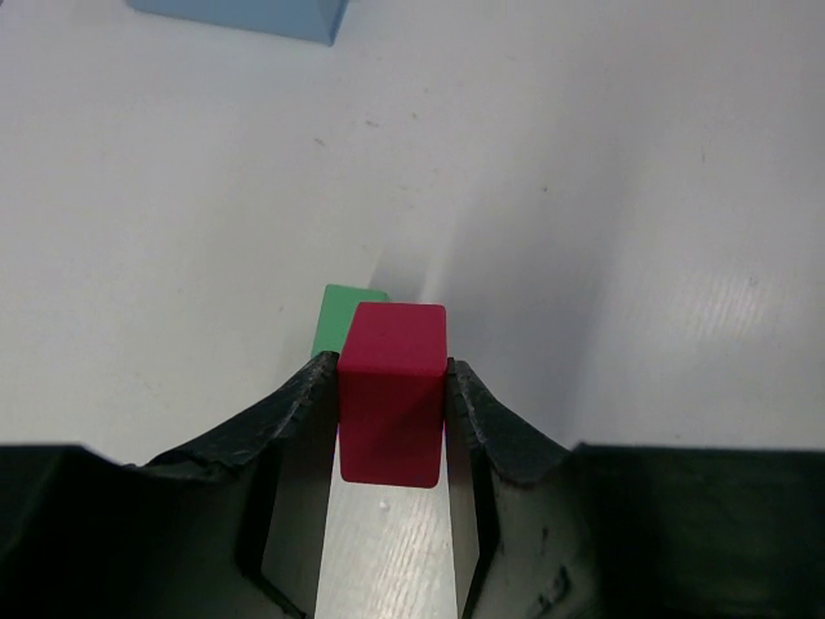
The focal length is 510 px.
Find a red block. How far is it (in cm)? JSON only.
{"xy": [393, 355], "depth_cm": 13.9}
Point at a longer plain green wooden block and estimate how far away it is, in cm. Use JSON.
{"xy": [339, 303], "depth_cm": 23.6}
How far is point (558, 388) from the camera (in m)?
0.290
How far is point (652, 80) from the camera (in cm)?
32.2
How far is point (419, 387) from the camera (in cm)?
13.5
